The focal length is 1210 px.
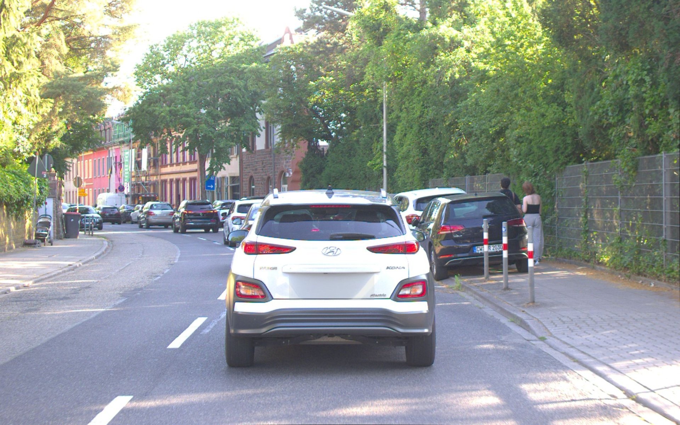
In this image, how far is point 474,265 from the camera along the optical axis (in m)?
20.8

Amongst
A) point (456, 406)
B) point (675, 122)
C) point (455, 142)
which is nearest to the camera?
point (456, 406)

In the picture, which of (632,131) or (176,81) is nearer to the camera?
(632,131)

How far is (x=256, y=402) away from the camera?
29.6ft

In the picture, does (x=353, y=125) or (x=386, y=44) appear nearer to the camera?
(x=386, y=44)

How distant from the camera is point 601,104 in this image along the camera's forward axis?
69.1 feet

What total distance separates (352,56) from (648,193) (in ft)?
103

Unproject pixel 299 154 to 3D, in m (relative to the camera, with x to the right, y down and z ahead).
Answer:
(-2.32, -3.23, 73.55)

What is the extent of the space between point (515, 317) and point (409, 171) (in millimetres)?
29462

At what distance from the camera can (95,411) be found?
8.62 meters

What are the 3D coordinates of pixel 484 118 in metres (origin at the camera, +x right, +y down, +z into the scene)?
(3.95, -2.40, 32.62)

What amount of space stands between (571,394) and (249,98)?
63.0m

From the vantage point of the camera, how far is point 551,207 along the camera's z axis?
24608mm

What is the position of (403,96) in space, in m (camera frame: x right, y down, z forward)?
(2.29, -3.83, 42.00)

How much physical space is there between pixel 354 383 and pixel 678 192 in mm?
8974

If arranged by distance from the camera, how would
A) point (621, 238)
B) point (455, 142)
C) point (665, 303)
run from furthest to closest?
point (455, 142)
point (621, 238)
point (665, 303)

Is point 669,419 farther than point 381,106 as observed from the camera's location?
No

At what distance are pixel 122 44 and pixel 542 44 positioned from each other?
30.0 m

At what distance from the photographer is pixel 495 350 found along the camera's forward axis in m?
12.0

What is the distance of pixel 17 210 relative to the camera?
3593 centimetres

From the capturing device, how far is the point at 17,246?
35.4 meters

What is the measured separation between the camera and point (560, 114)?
2420 cm

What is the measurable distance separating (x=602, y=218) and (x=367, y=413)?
572 inches
